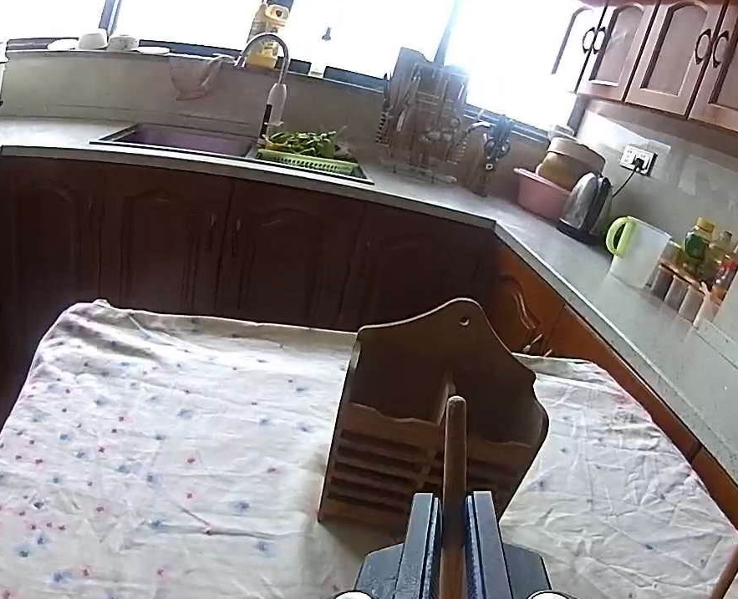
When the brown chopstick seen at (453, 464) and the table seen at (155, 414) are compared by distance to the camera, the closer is the brown chopstick.
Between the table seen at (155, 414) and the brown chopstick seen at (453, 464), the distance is 39.9 centimeters.
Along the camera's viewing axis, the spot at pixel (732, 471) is 52.5 centimeters out.
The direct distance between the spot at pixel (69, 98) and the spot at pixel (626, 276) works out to 194.4 centimeters.
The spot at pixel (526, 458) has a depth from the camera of 34.6 centimeters.
